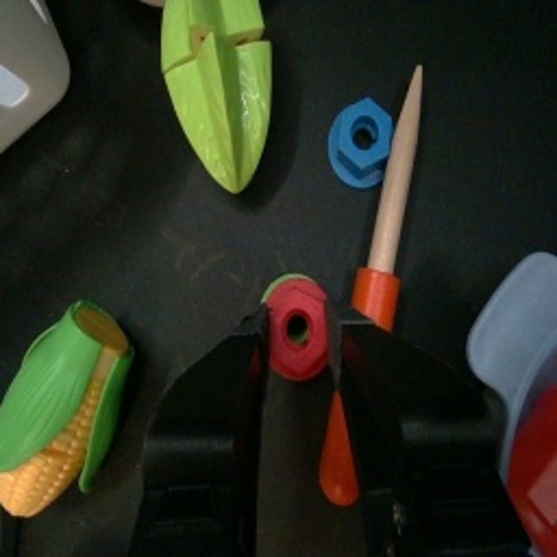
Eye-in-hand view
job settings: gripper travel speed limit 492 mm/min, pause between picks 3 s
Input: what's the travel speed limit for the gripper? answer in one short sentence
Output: the gripper's travel speed limit is 492 mm/min.
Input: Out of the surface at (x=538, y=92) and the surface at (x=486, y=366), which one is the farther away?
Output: surface at (x=538, y=92)
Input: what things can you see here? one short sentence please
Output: there's a toy corn, a light green leafy-looking toy, a blue nut, a red nut, a wooden stick with a pointed tip and an orange-red handle, a blue and red item at the right, a pale grey item in the corner and black gripper jaws.
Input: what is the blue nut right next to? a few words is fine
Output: the pointed wooden stick
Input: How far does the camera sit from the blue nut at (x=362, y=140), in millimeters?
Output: 170
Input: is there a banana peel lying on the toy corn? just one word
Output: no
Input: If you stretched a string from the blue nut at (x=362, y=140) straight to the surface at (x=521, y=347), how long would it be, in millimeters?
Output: 98
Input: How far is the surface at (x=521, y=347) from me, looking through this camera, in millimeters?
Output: 109
